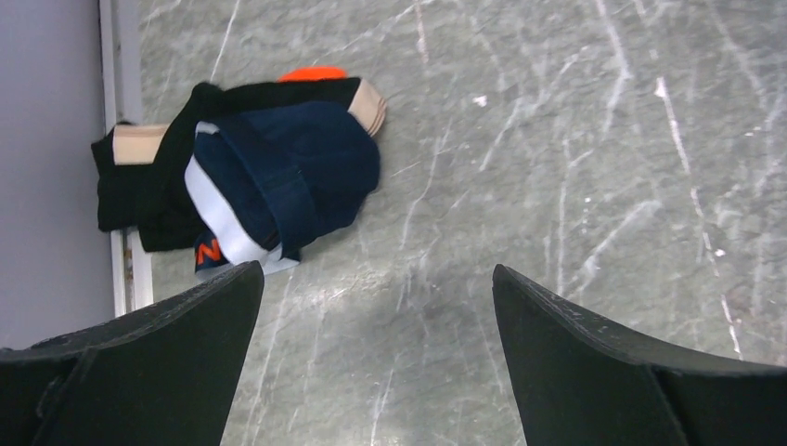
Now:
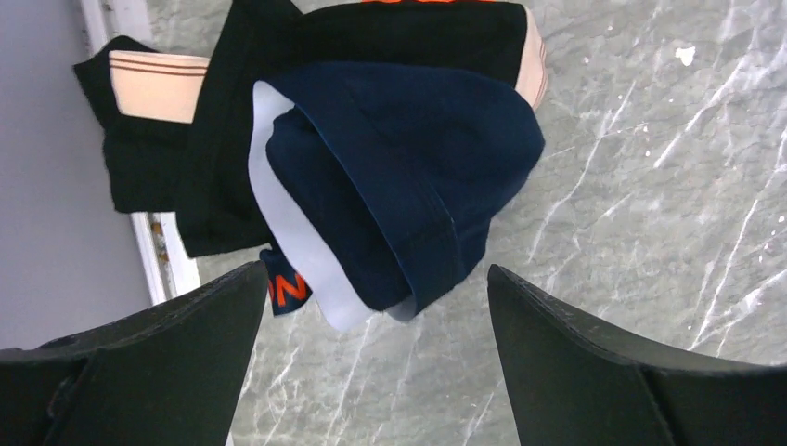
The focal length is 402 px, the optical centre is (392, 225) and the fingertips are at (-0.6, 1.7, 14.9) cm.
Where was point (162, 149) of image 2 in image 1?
[135, 178]
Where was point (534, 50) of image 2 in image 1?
[367, 98]
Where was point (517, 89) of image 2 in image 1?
[350, 112]
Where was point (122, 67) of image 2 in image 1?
[120, 135]
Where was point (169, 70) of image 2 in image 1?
[147, 134]
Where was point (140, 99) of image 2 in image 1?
[127, 153]
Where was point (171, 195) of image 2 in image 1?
[135, 202]
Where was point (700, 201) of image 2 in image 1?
[521, 191]
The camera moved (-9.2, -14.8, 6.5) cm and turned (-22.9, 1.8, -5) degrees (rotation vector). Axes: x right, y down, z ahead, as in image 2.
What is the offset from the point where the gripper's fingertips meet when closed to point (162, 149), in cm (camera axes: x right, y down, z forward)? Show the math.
In image 1: (135, 178)
Lens distortion: small
With the camera's turn undone = (135, 178) rotated by (22.9, -1.8, 5) degrees = (88, -35)
Shift in y = -35 - 149 = -184 px
Pixels from centre = -35 - 225 = -260 px
Depth = (focal length * move down - pixels from centre * move ahead) / shift = (402 * (-14.8) - (-260) * 6.5) / (-184) = (-5949.6 - (-1690)) / (-184) = -4259.6 / (-184) = 23.2 cm
Right of the camera: about -13.4 cm
Down from the camera: about -4.5 cm
From the fingertips = (right, down, depth) - fingertips = (-13.4, -4.5, 23.2) - (-0.6, 1.7, 14.9) = (-12.8, -6.2, 8.3) cm
Between the fingers? no
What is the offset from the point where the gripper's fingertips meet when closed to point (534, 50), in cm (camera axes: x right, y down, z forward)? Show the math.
In image 1: (367, 98)
Lens distortion: small
With the camera's turn undone = (367, 98) rotated by (22.9, -1.8, 5) degrees = (368, -121)
Shift in y = -121 - 50 = -171 px
Pixels from centre = -121 - 225 = -346 px
Depth = (focal length * move down - pixels from centre * move ahead) / shift = (402 * (-14.8) - (-346) * 6.5) / (-171) = (-5949.6 - (-2249)) / (-171) = -3700.6 / (-171) = 21.6 cm
Right of the camera = (x - centre x) * depth / focal length = (534 - 392) * 21.6 / 402 = 7.6 cm
Down from the camera = (y - centre y) * depth / focal length = (50 - 225) * 21.6 / 402 = -9.4 cm
From the fingertips = (right, down, depth) - fingertips = (7.6, -9.4, 21.6) - (-0.6, 1.7, 14.9) = (8.2, -11.1, 6.7) cm
Between the fingers? no
